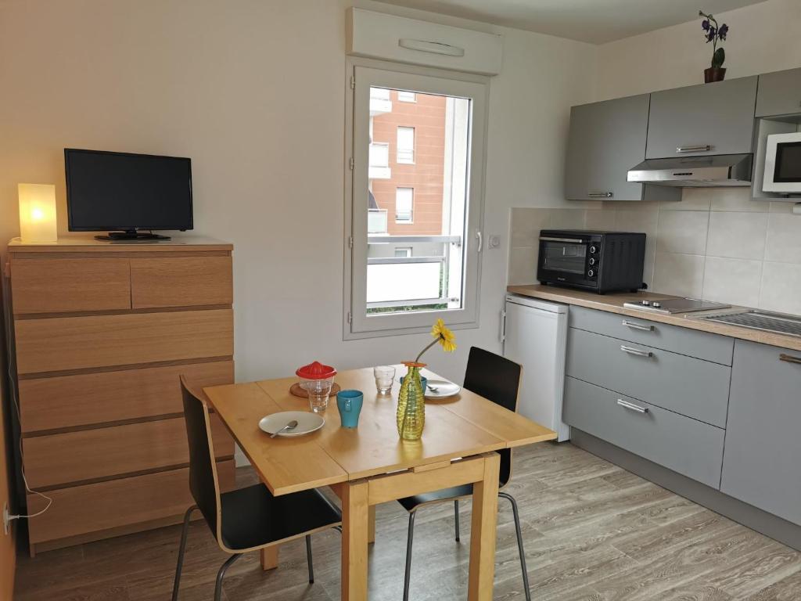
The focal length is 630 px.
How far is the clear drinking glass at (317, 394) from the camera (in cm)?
229.3
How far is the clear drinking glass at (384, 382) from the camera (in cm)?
249.0
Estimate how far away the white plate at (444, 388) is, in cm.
252.9
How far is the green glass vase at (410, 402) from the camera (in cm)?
202.7
